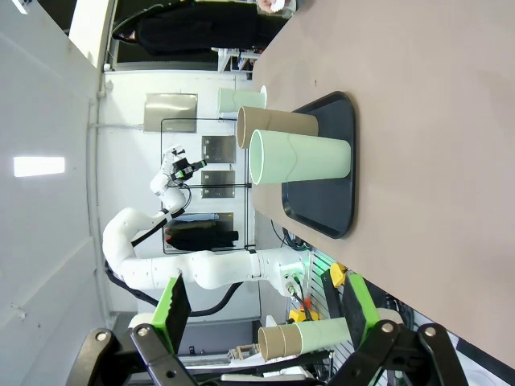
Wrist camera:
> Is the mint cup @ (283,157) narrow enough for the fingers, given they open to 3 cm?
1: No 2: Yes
1
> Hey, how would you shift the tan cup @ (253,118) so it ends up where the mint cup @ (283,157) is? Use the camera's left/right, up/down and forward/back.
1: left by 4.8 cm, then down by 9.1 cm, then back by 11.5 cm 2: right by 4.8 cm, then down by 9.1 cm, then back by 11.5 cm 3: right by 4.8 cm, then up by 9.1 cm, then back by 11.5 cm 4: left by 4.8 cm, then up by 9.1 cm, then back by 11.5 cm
2
